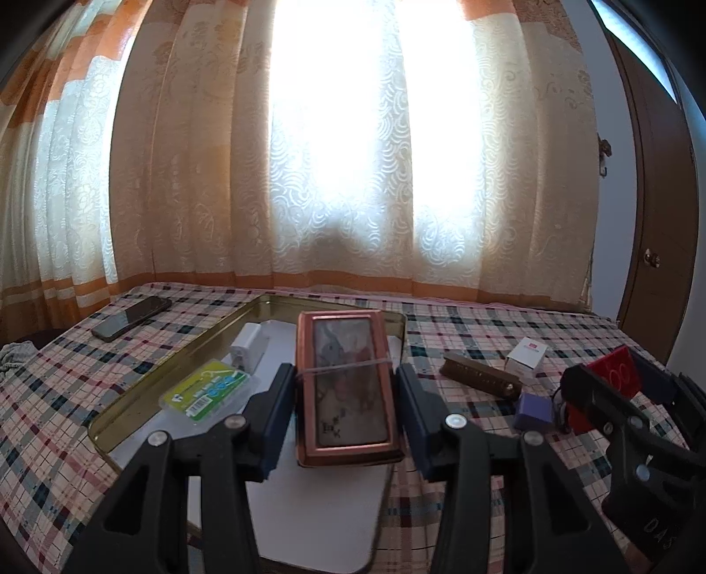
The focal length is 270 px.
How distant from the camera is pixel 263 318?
0.358 m

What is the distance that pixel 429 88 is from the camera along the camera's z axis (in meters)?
0.357

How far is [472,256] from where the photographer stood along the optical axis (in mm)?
477

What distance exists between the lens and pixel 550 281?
0.482 metres

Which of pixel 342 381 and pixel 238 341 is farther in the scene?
pixel 238 341

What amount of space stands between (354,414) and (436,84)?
1.748ft

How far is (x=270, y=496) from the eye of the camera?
14.1 cm

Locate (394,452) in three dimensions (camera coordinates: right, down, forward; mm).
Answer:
(19, 58, 92)

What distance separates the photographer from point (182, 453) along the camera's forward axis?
6.4 cm

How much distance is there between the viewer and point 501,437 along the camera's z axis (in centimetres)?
7.0

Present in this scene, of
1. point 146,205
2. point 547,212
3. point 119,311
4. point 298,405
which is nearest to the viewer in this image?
point 298,405

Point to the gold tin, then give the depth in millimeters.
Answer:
(185,353), 220 millimeters

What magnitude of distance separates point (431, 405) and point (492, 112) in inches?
22.43

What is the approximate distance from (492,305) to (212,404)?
1.704 ft

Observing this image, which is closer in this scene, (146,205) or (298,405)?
(298,405)

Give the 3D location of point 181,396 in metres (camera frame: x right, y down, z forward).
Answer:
(-0.134, 0.077, 0.181)

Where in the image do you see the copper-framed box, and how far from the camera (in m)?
[349,389], 0.107 m

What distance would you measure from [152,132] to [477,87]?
0.678 metres

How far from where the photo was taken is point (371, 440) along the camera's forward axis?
3.69 inches
